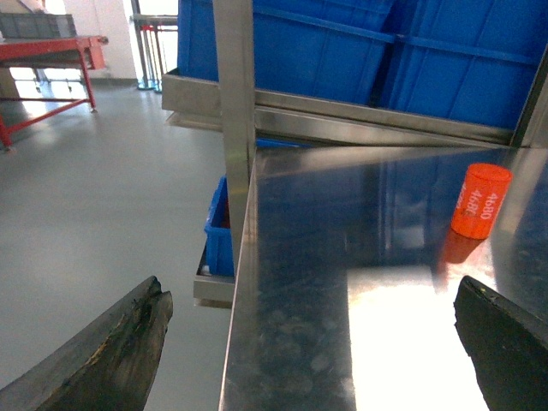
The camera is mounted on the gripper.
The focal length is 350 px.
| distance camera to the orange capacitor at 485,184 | 39.4 centimeters |
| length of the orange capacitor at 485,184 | 9.1 centimeters |
